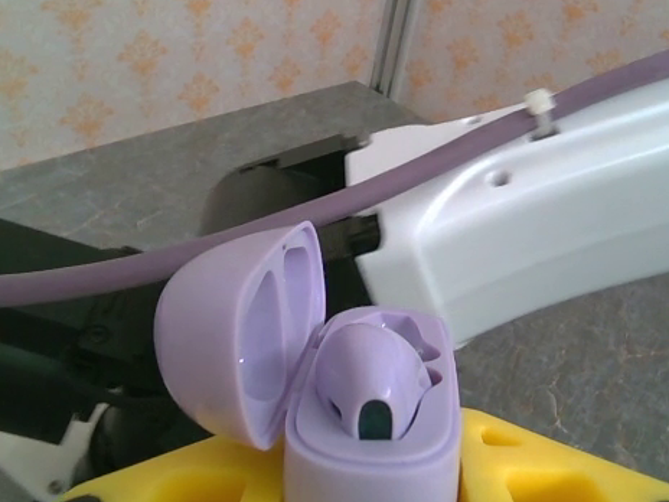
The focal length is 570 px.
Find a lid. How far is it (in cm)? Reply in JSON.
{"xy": [238, 328], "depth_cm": 5.9}
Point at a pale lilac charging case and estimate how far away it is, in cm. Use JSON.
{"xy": [372, 486], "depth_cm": 5.7}
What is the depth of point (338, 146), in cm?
19.1
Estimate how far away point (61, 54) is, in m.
0.583
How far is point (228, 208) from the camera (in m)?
0.185
